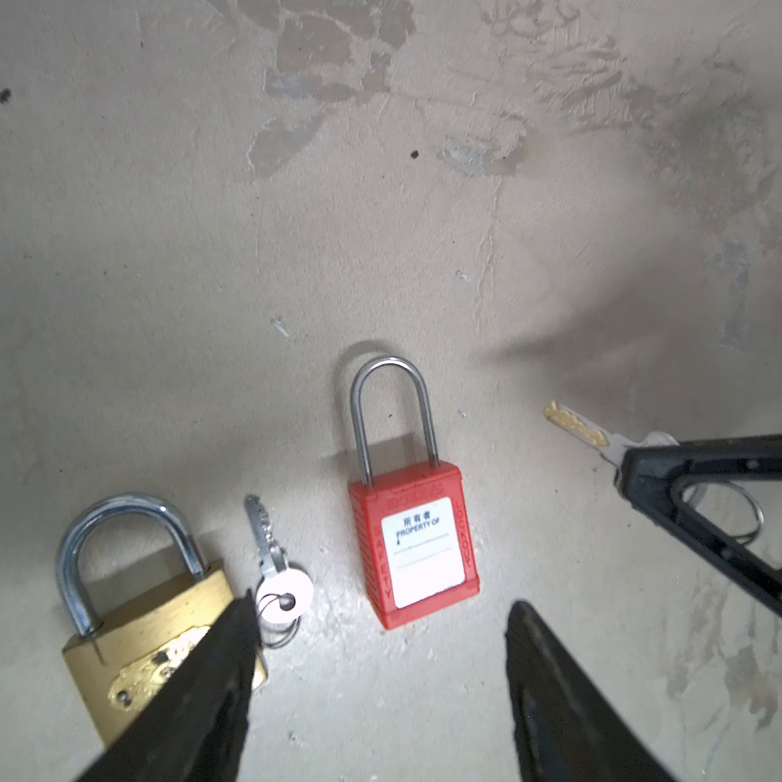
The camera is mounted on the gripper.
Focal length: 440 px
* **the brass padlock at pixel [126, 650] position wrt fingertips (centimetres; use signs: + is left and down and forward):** (+7.4, +3.7, +2.2)
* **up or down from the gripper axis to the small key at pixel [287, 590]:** down
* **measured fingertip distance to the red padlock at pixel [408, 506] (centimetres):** 6.1
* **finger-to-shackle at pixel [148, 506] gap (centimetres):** 8.5
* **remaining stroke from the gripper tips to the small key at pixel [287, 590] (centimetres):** 4.8
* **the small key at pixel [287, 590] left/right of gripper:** left
